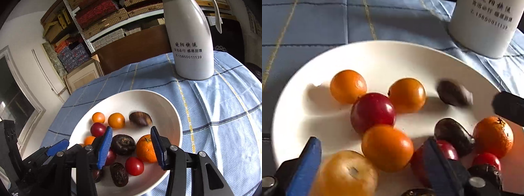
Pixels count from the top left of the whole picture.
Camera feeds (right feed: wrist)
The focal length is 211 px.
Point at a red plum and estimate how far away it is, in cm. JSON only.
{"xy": [372, 111], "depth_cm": 17.6}
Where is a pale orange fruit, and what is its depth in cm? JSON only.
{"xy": [347, 180], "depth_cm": 12.8}
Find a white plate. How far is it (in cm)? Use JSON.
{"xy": [303, 110], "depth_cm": 19.3}
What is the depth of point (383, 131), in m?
0.158
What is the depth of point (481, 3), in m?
0.318
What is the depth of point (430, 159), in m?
0.100
